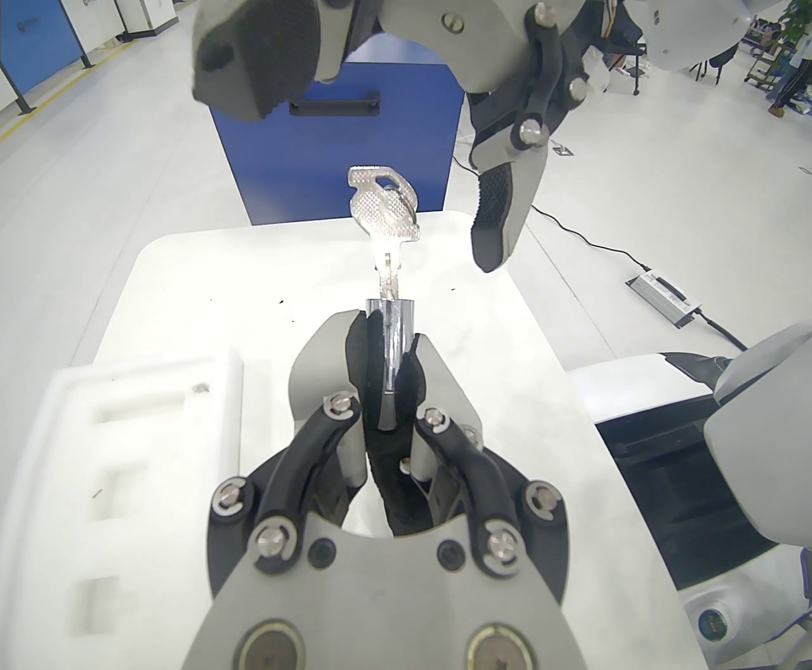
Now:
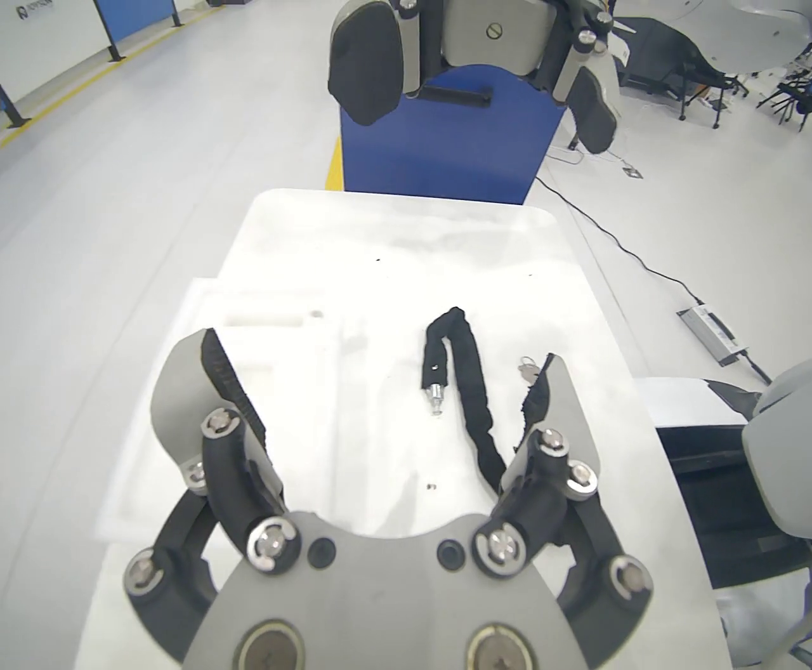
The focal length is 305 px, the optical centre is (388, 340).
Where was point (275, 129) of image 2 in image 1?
[197, 159]
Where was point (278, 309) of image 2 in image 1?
[155, 389]
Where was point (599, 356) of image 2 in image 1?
[534, 371]
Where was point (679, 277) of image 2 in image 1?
[622, 247]
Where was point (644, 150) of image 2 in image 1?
[571, 127]
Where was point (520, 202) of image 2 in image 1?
[439, 207]
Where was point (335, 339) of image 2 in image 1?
[221, 417]
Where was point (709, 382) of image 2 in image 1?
[666, 354]
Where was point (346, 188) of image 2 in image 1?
[251, 221]
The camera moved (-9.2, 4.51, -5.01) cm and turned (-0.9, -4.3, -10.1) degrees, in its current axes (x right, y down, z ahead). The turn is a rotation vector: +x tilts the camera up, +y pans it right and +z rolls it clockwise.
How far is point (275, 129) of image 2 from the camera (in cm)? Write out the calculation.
Match in image 1: (197, 159)
Lens distortion: too large to triangulate
Depth: about 197.0 cm
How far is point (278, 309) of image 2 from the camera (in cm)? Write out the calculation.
Match in image 1: (155, 389)
Lens distortion: too large to triangulate
Depth: about 39.2 cm
